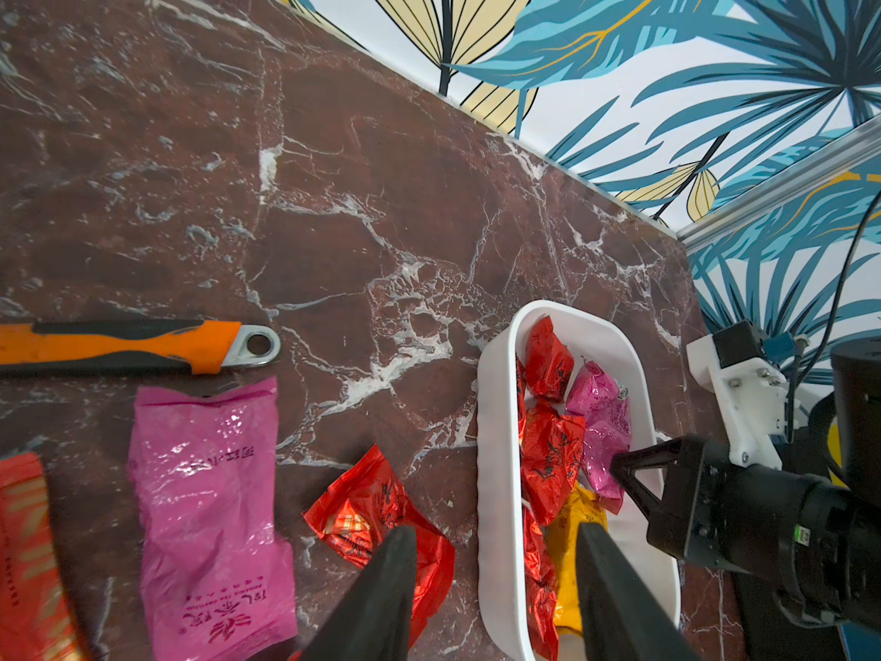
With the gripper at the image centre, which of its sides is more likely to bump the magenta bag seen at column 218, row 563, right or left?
left
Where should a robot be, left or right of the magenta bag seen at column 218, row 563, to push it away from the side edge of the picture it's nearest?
left
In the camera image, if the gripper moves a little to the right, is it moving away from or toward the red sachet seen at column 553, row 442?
toward
